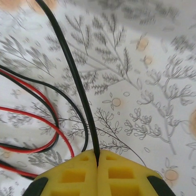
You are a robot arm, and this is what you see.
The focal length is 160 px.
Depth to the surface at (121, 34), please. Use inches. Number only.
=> 6.7
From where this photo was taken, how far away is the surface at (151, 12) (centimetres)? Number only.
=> 16.9
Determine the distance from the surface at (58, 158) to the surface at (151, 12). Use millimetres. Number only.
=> 185
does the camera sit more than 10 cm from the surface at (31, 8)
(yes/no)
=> Yes.
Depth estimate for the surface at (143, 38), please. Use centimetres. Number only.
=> 16.9
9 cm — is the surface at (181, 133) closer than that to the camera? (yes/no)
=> No.
